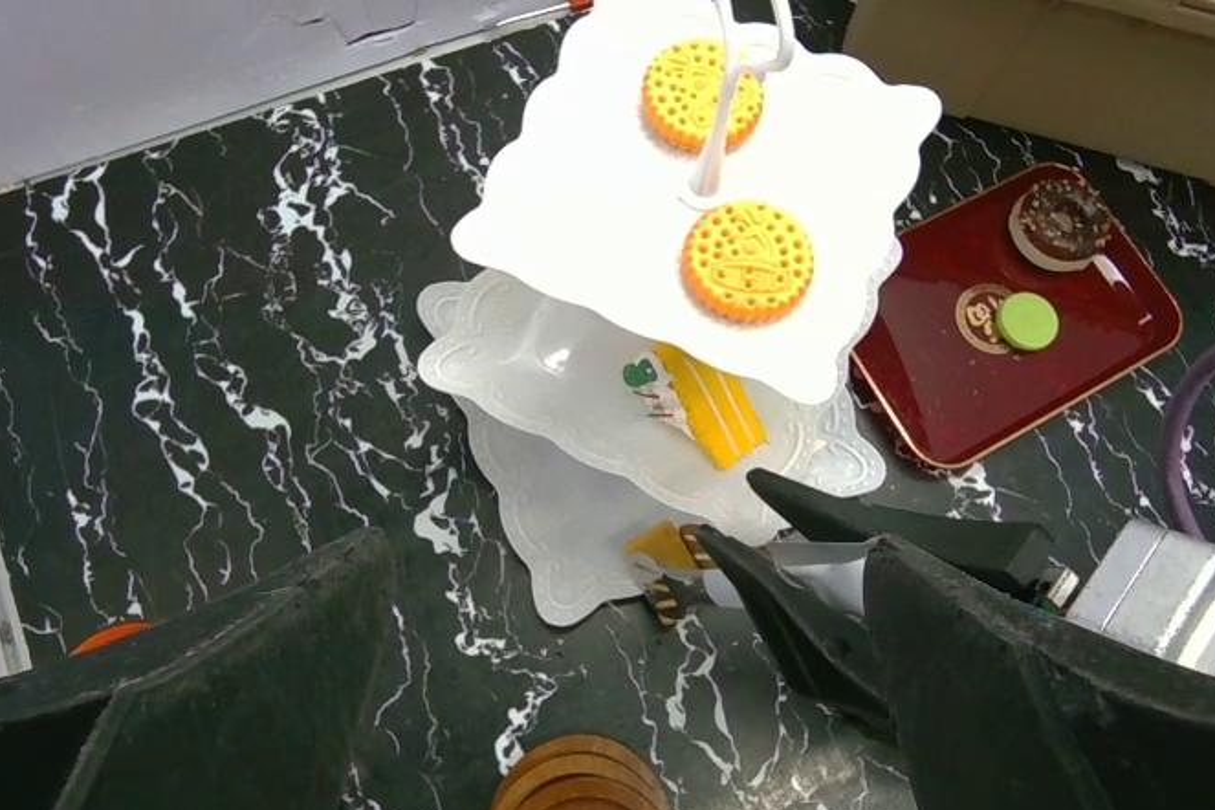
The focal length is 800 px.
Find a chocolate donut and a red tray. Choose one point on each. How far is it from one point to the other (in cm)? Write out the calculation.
Chocolate donut: at (1060, 218), depth ≈ 57.7 cm
Red tray: at (968, 393), depth ≈ 56.3 cm
Gap across the image ≈ 14.9 cm
Depth gap = 57.7 - 56.3 = 1.4 cm
Distance = sqrt(gap across the image^2 + depth gap^2) = sqrt(14.9^2 + 1.4^2) = 15.0 cm
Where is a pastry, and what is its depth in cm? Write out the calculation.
Location: (746, 257)
Edges: (682, 262), (812, 262)
Apparent span = 812 - 682 = 130 px
Actual span ≈ 4.8 cm
Depth = focal length * actual span / apparent span = 800 * 4.8 / 130 = 29.5 cm
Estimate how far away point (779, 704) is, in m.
0.505
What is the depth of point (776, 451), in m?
0.403
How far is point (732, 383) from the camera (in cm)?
38.8
